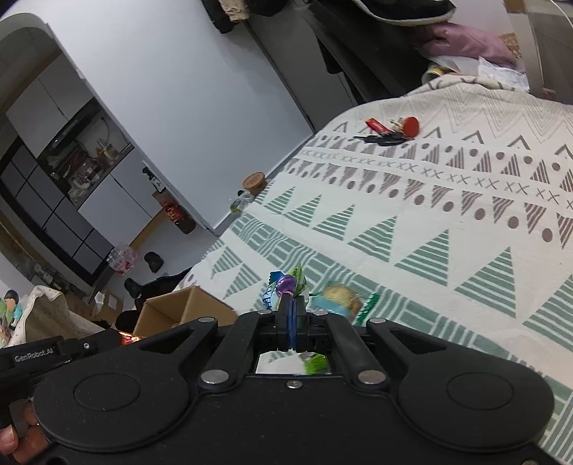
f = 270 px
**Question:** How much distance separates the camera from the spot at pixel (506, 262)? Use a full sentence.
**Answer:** The distance between the lens and the spot at pixel (506, 262) is 20.9 centimetres.

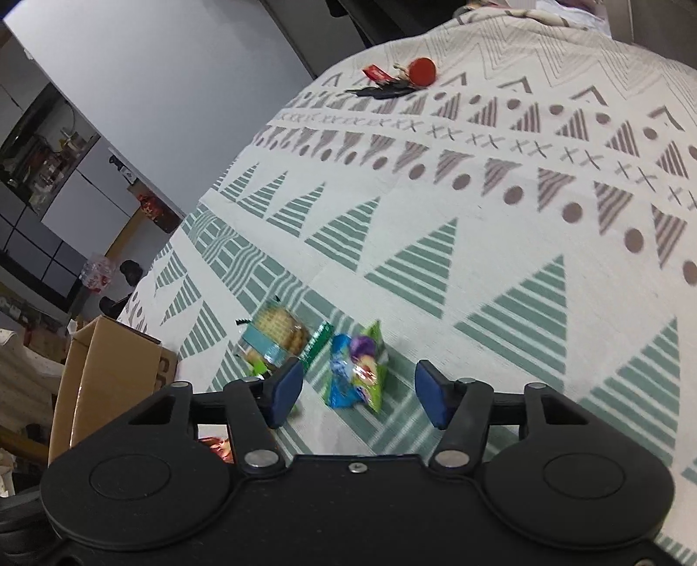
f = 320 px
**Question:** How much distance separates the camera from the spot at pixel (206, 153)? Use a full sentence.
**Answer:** The distance between the lens and the spot at pixel (206, 153) is 124.7 centimetres.

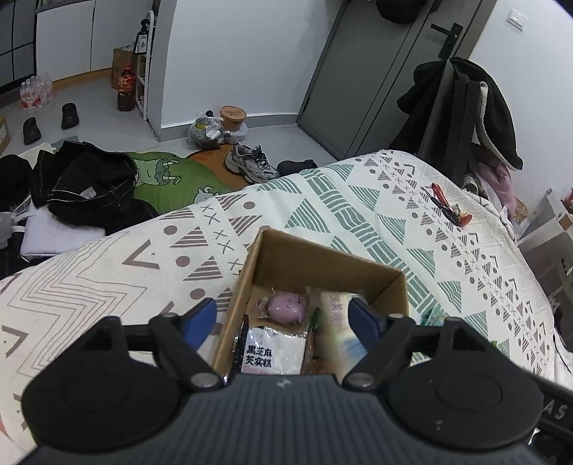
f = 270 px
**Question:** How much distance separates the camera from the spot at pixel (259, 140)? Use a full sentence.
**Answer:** The distance between the lens and the spot at pixel (259, 140) is 142.8 centimetres.

